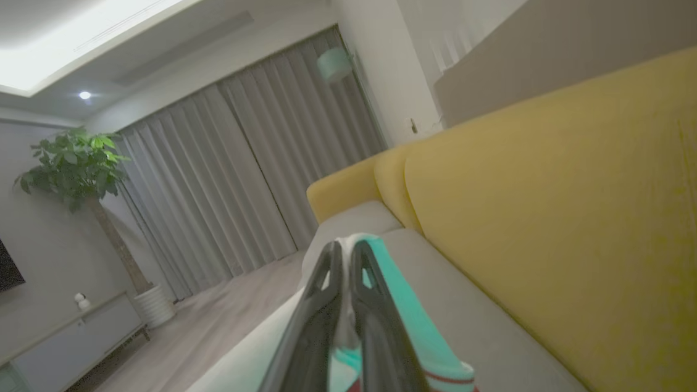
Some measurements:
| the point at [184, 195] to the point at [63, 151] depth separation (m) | 0.9 |
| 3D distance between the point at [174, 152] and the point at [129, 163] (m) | 0.5 |
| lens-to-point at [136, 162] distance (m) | 3.5 |
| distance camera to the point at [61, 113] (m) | 3.2 |
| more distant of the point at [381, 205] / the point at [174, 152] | point at [174, 152] |
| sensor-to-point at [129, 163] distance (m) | 3.5 |
